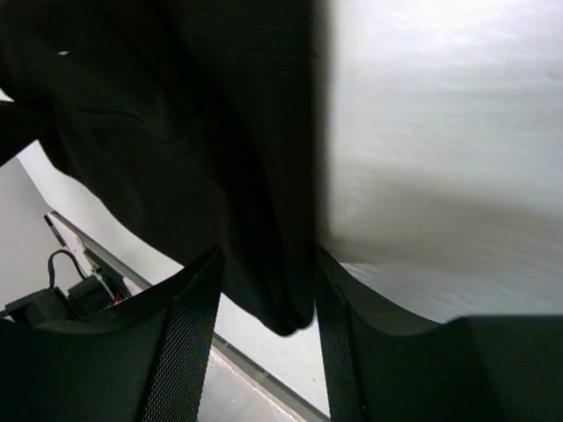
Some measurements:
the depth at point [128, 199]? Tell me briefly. From the lens, point [128, 199] is about 251 mm away.
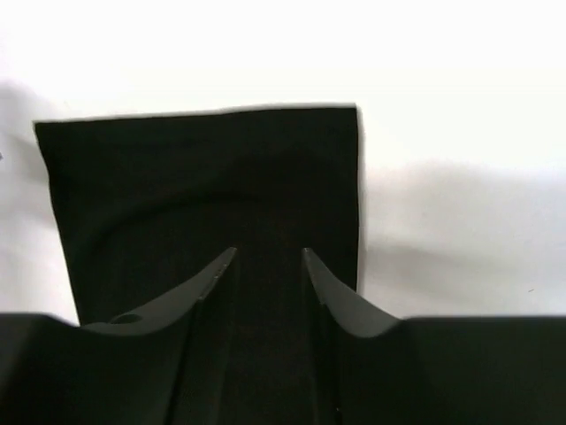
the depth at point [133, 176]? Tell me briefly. From the lens, point [133, 176] is about 303 mm away.
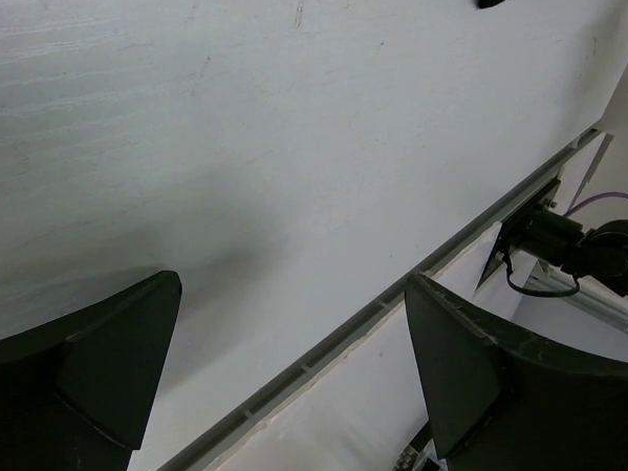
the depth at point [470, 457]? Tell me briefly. From the lens, point [470, 457] is about 92 mm away.
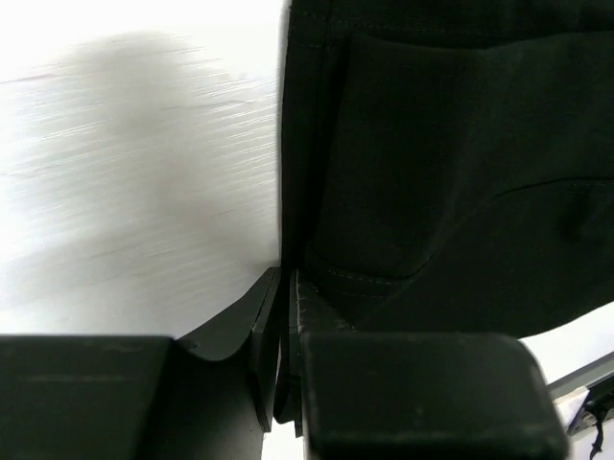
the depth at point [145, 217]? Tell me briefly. From the lens, point [145, 217] is about 120 mm away.
